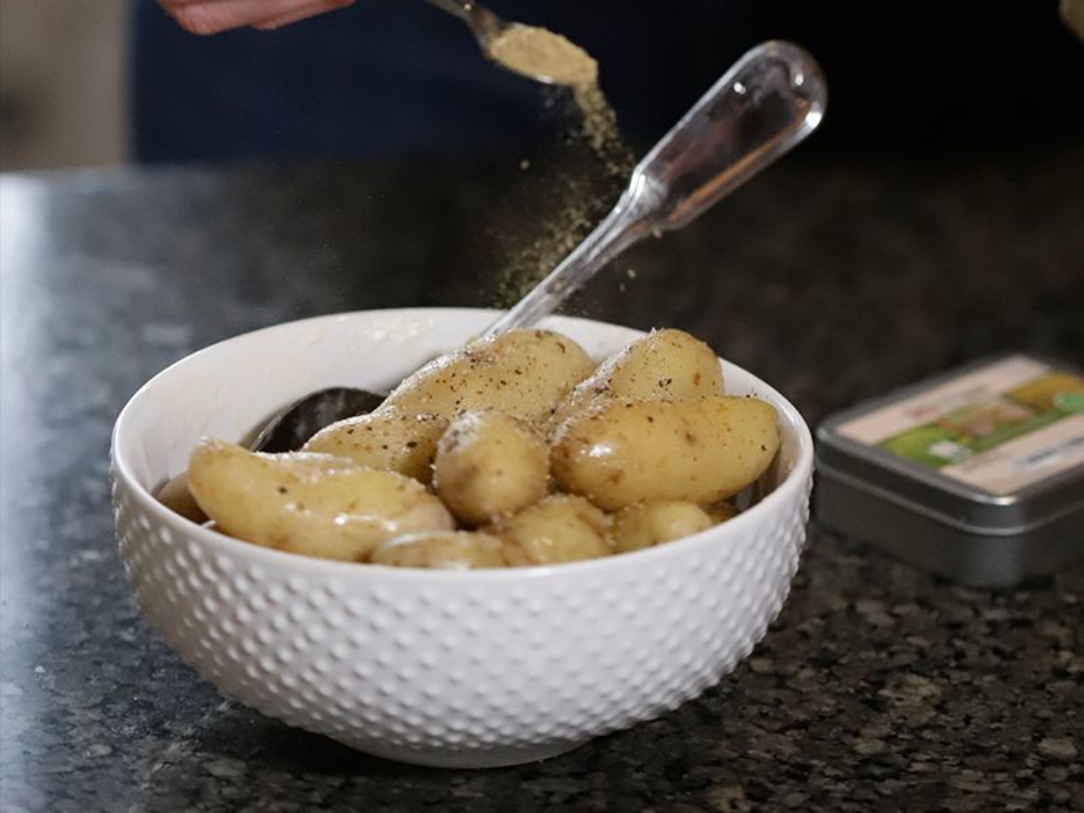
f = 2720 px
**Question:** What's the physical length of the white ceramic bowl @ (438, 623)? (Unit: mm) Format: JSON
**Answer:** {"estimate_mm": 172}

**Question:** how big is the fingerling potato @ (308, 502) lengthwise
(Unit: mm) Format: JSON
**Answer:** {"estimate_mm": 71}

**Question:** Estimate the camera's range to the white ceramic bowl @ (438, 623). (Unit: mm) Format: JSON
**Answer:** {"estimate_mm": 693}

